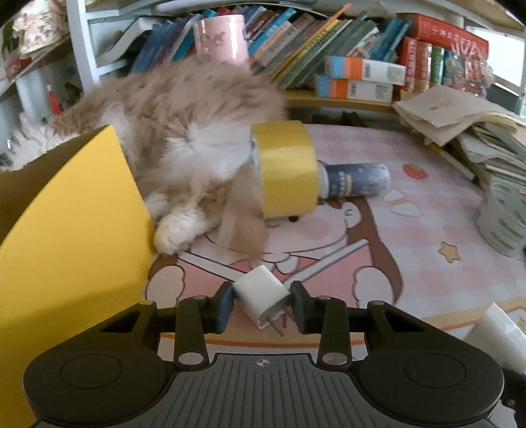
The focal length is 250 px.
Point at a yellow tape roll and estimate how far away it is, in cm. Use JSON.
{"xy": [287, 165], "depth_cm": 17.5}
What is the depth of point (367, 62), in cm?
33.3
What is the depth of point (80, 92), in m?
0.545
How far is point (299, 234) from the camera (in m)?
0.217
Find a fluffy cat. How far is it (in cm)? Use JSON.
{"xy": [181, 119], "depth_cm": 23.8}
